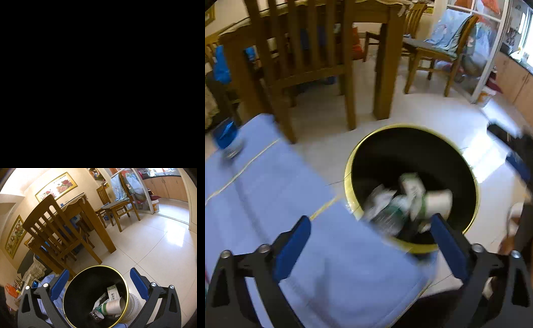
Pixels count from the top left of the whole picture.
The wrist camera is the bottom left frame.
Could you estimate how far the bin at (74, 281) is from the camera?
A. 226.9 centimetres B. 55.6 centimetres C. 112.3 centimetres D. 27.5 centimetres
D.
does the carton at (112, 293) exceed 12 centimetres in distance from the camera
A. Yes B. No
A.
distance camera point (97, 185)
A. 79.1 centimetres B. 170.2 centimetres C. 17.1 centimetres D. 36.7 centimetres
B.
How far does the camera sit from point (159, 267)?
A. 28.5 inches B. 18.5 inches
B.
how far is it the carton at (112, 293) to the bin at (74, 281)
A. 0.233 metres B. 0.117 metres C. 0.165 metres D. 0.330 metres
C.
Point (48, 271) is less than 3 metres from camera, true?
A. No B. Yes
B.
